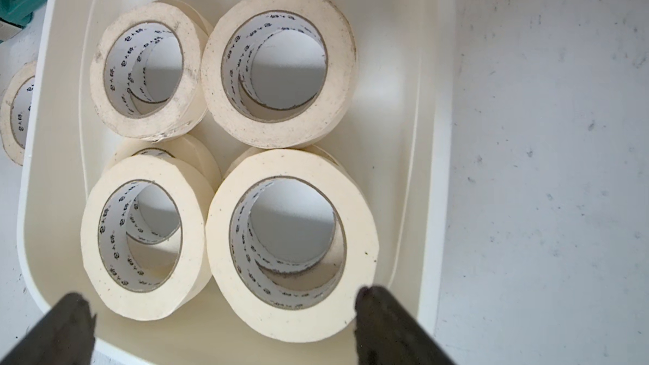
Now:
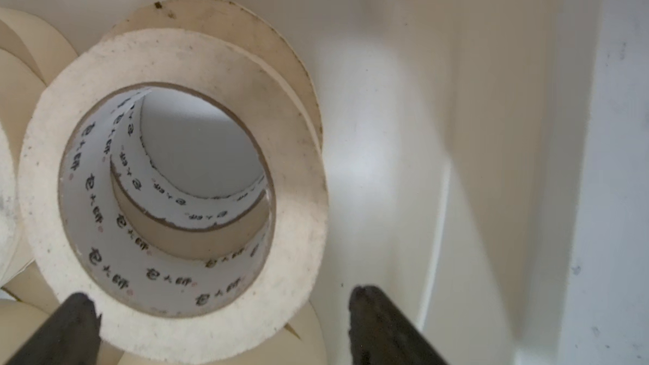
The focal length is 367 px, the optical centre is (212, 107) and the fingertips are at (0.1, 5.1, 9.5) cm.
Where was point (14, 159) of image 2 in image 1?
[201, 51]
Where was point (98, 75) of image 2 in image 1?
[248, 9]
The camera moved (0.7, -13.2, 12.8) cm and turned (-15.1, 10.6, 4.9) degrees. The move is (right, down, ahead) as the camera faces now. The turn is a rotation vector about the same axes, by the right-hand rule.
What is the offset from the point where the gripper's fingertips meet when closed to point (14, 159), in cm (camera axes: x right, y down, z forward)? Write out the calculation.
In image 1: (201, 51)
Lens distortion: small
With the camera's turn undone = (201, 51) rotated by (15.1, -10.6, -4.9) degrees = (118, -53)
Shift in y = -53 - 159 = -212 px
Pixels from centre = -53 - 107 = -160 px
Depth = (focal length × move down - pixels from centre × move ahead) / shift = (367 × (-13.2) - (-160) × 12.8) / (-212) = (-4844.4 - (-2048)) / (-212) = -2796.4 / (-212) = 13.2 cm
Right of the camera ≈ -7.1 cm
Down from the camera ≈ 1.7 cm
From the fingertips = (right, down, depth) - fingertips = (-7.1, 1.7, 13.2) - (0.1, 5.1, 9.5) = (-7.2, -3.4, 3.7) cm
Between the fingers? no
